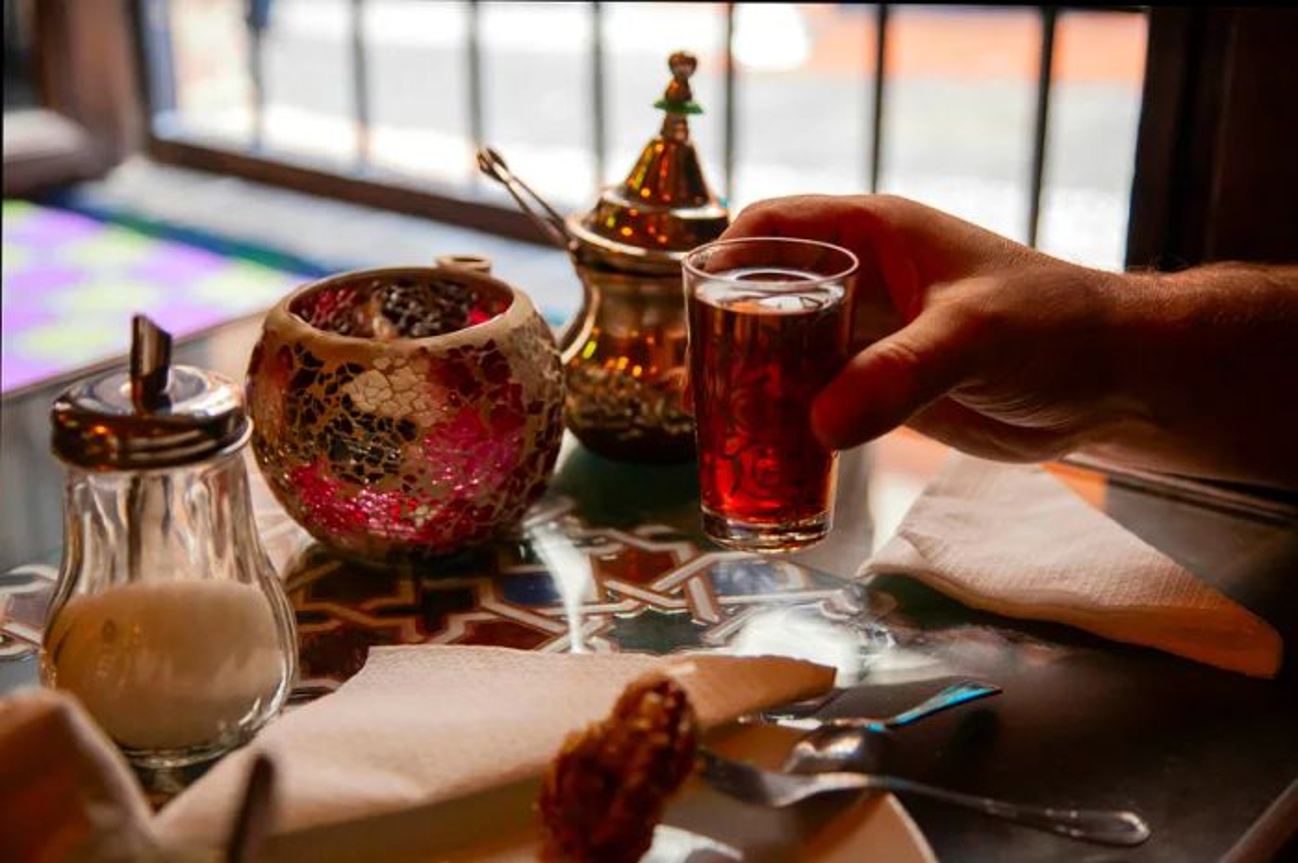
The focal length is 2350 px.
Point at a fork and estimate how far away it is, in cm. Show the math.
Location: (826, 784)
Endpoints: (699, 769), (1148, 832)
Span in pixels = sqrt((1148 - 699)**2 + (832 - 769)**2) = 453 px
Physical span ~ 12.3 cm
Distance from the camera = focal length * physical span / span in pixels = 2350 * 12.3 / 453 = 63.8 cm
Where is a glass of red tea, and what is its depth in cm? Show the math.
Location: (764, 383)
Endpoints: (761, 550), (768, 238)
Span in pixels = sqrt((768 - 761)**2 + (550 - 238)**2) = 312 px
Physical span ~ 9.7 cm
Distance from the camera = focal length * physical span / span in pixels = 2350 * 9.7 / 312 = 73.1 cm
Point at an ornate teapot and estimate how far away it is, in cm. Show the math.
Location: (635, 290)
Endpoints: (620, 457), (672, 56)
Span in pixels = sqrt((672 - 620)**2 + (457 - 56)**2) = 404 px
Physical span ~ 14.8 cm
Distance from the camera = focal length * physical span / span in pixels = 2350 * 14.8 / 404 = 86.1 cm
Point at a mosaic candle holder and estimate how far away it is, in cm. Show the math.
Location: (405, 409)
Endpoints: (253, 420), (560, 398)
Span in pixels = sqrt((560 - 253)**2 + (420 - 398)**2) = 308 px
Physical span ~ 10.0 cm
Distance from the camera = focal length * physical span / span in pixels = 2350 * 10.0 / 308 = 76.3 cm
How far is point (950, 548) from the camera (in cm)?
79.0
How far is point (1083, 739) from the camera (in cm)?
69.4
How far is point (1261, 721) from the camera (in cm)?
70.5
